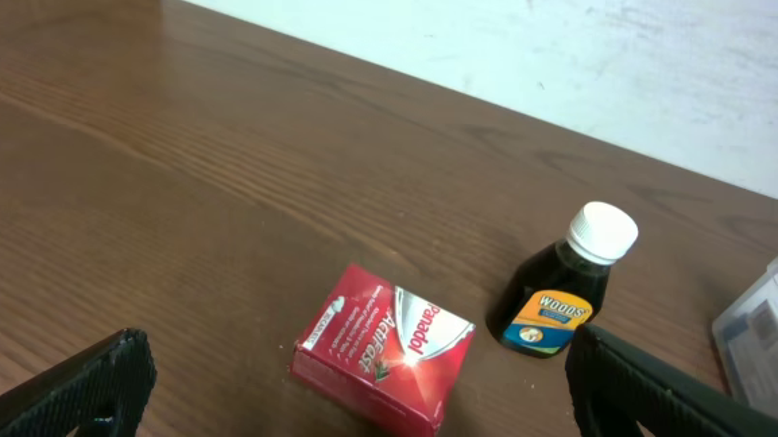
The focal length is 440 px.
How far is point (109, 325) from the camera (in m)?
0.256
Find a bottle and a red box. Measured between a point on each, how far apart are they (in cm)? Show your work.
Bottle: pixel (552, 300), depth ≈ 25.9 cm
Red box: pixel (380, 347), depth ≈ 24.1 cm
Difference in the image plane ≈ 10.5 cm
Depth difference = 25.9 - 24.1 = 1.8 cm
Distance = √(difference in the image plane² + depth difference²) = √(10.5² + 1.8²) = 10.7 cm
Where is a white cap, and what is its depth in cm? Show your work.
Pixel: (603, 232)
Edges: (585, 258), (618, 209)
Span in the image = √((618 - 585)² + (258 - 209)²) = 59 px
True span ≈ 3.3 cm
Distance from the camera = focal length × true span / span in the image = 440 × 3.3 / 59 = 24.6 cm
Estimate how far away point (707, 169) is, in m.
0.546
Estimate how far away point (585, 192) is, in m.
0.467
